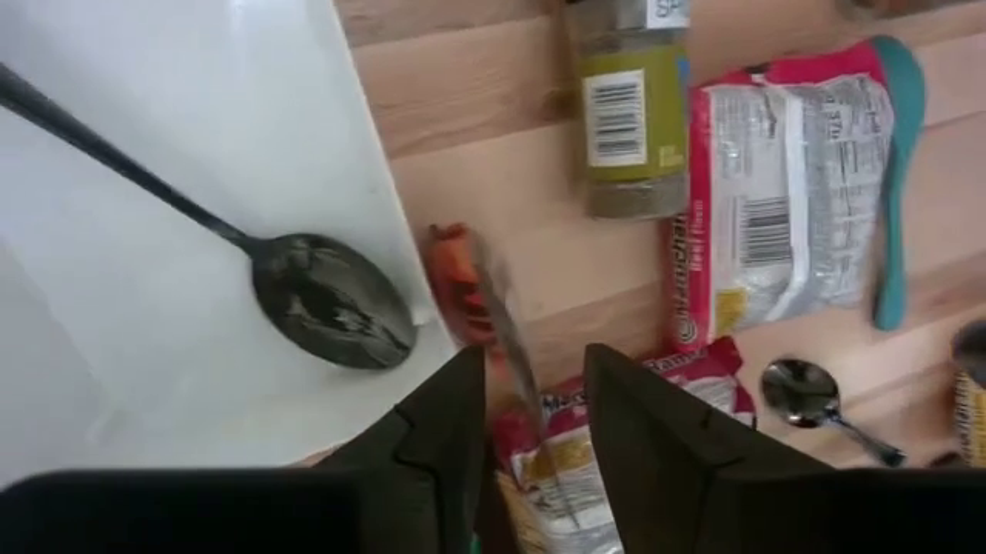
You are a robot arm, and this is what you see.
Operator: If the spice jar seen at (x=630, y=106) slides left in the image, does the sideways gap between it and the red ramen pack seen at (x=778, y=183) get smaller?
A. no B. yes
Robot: A. no
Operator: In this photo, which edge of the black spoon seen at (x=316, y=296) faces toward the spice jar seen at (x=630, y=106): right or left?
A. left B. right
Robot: B. right
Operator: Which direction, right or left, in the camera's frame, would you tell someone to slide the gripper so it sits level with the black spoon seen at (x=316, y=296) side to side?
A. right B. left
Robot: B. left
